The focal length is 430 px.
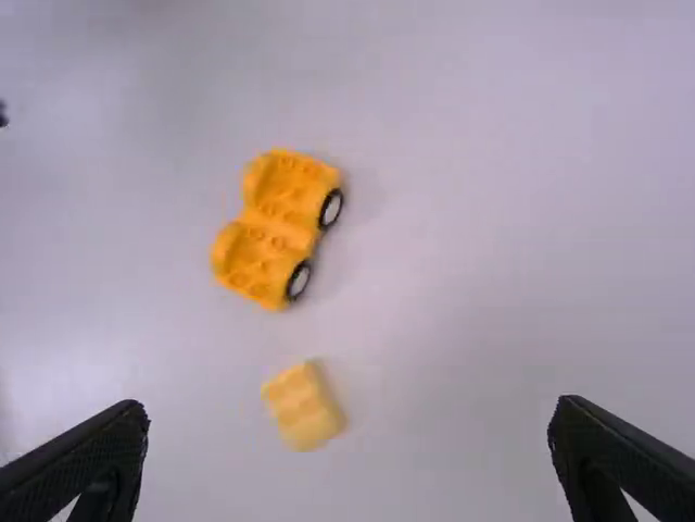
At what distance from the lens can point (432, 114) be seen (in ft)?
0.880

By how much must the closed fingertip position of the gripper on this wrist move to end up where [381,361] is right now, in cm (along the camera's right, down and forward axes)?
(1.9, 2.3, 16.3)

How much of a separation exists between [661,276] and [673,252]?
0.014 m

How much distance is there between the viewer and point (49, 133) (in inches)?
13.44

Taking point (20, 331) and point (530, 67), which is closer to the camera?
point (530, 67)

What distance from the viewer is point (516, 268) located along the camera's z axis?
24.6 centimetres

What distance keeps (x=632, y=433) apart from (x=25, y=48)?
48.1 cm

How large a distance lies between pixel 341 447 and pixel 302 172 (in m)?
0.169

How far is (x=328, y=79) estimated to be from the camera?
11.33 inches

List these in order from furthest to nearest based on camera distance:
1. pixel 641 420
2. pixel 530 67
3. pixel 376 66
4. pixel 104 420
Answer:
pixel 376 66
pixel 530 67
pixel 641 420
pixel 104 420

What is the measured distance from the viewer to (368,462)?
253mm

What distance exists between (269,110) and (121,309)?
7.00 inches

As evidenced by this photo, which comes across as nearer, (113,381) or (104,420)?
(104,420)

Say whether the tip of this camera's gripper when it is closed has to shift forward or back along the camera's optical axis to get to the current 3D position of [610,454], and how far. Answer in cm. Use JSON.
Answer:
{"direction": "back", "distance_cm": 2.1}

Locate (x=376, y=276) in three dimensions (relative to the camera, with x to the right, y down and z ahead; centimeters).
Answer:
(1.7, 0.7, 26.5)

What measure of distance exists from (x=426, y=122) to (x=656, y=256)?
0.151 metres

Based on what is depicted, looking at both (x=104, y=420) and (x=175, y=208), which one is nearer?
(x=104, y=420)

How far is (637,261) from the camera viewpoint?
0.232 meters

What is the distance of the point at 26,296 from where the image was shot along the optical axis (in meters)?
0.328

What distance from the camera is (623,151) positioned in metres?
0.240

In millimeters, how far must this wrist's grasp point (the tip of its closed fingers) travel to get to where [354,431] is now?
175

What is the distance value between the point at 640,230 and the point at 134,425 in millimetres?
257

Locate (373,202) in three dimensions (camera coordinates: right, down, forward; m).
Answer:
(0.015, -0.040, 0.271)

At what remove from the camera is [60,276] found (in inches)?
12.70

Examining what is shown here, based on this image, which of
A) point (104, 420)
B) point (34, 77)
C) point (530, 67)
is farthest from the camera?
point (34, 77)

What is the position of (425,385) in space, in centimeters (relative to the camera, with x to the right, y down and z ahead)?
(4.5, 7.0, 25.0)

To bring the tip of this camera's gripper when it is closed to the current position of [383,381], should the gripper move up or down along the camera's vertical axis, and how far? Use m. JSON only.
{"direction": "down", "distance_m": 0.034}
